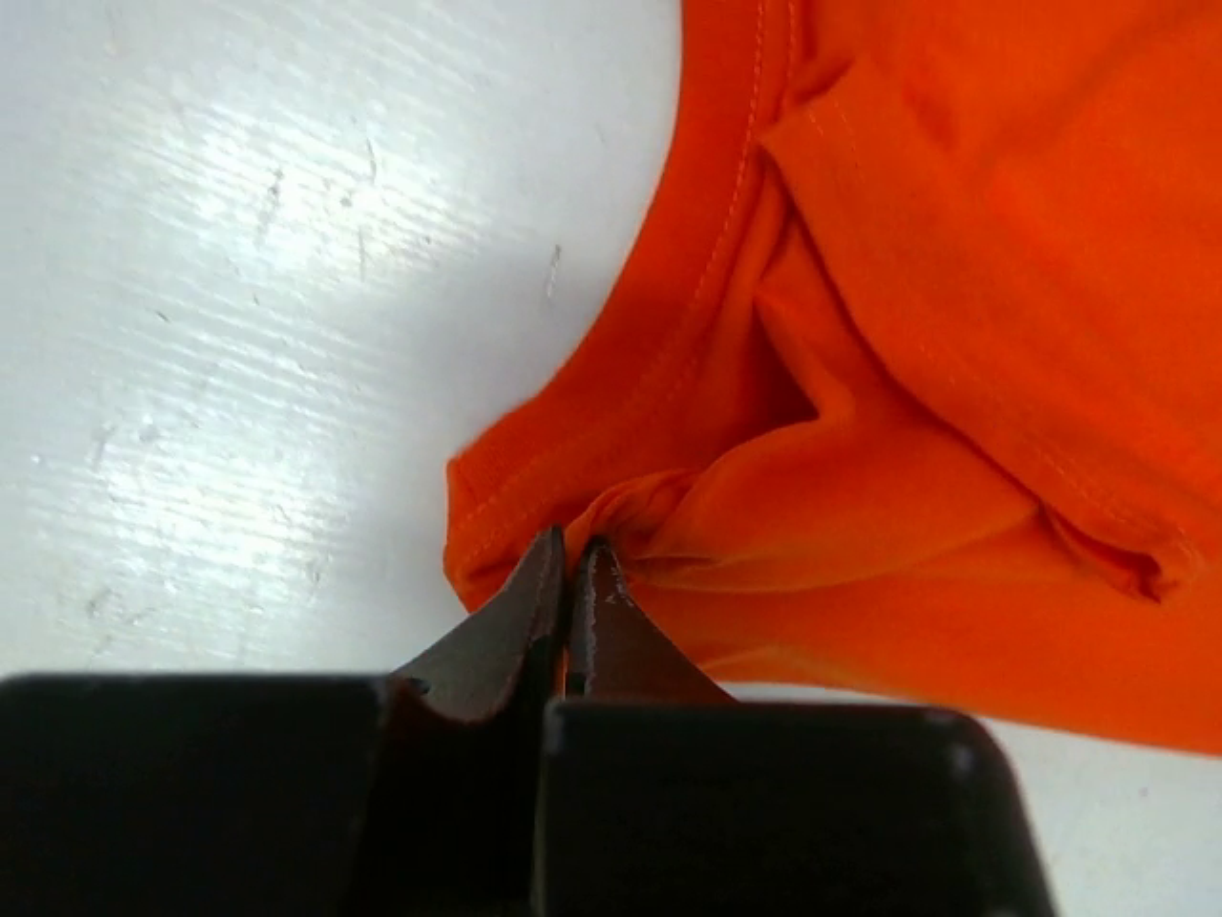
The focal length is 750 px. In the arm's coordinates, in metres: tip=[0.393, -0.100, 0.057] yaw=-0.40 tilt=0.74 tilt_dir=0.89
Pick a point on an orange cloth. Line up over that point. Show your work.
Orange cloth: pixel (884, 411)
Spot straight below the gripper: (549, 510)
Error right in the image: about 0.090 m
Error up in the image: about 0.023 m
Image right, in the arm's axes = (cos(yaw), sin(yaw)) = (cos(-0.40), sin(-0.40)) = (0.921, -0.389)
Image up, in the arm's axes = (-sin(yaw), cos(yaw)) = (0.389, 0.921)
Move = error right * image right + error up * image up = 0.090 * (0.921, -0.389) + 0.023 * (0.389, 0.921) = (0.092, -0.014) m
New position = tip + move = (0.393, -0.100) + (0.092, -0.014) = (0.485, -0.114) m
Distance to move = sqrt(0.092^2 + (-0.014)^2) = 0.093 m
Lined up already (within 0.02 m)? 0.093 >= 0.02, so no
